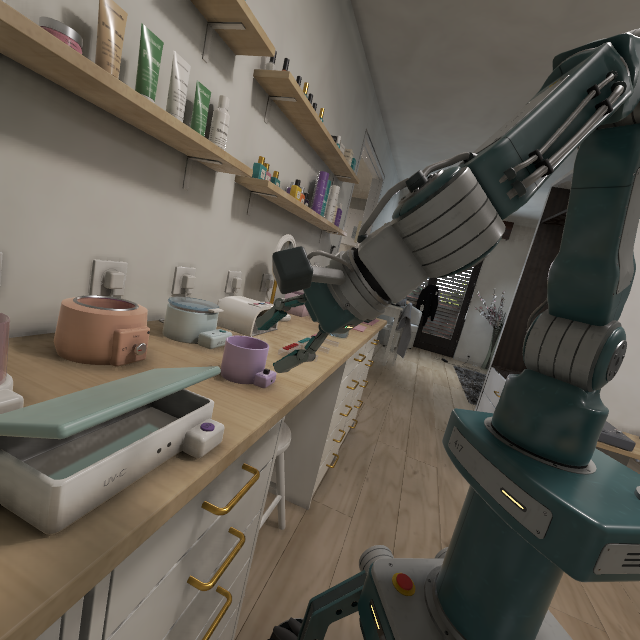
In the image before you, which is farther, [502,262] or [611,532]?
[502,262]

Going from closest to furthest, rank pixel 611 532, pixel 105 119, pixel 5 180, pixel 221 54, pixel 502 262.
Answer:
1. pixel 611 532
2. pixel 5 180
3. pixel 105 119
4. pixel 221 54
5. pixel 502 262

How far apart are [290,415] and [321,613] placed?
2.379 feet

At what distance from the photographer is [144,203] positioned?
0.810 m

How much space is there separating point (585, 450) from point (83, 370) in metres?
0.815

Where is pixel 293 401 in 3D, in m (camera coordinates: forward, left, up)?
(0.648, 0.053, -0.162)

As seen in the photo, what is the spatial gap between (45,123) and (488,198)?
74.5 centimetres

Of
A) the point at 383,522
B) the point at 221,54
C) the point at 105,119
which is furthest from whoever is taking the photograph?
the point at 383,522

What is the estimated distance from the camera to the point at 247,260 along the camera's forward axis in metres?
1.325

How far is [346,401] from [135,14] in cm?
149.0

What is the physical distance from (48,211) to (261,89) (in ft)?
2.709

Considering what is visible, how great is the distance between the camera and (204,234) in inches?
41.12

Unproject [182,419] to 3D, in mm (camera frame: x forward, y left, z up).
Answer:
(396, 167, -121)

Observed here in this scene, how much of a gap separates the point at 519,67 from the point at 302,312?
68.61 inches

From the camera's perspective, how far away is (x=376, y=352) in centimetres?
463.4

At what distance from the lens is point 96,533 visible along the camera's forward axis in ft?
0.929

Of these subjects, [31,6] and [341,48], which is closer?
[31,6]

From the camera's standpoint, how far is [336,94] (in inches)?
66.61

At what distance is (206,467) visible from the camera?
396mm

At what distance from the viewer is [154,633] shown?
1.480ft

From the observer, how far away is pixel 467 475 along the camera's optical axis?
535 mm

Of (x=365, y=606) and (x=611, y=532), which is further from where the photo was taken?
(x=365, y=606)

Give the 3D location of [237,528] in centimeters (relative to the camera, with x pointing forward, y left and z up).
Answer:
(64.8, 16.4, -41.5)
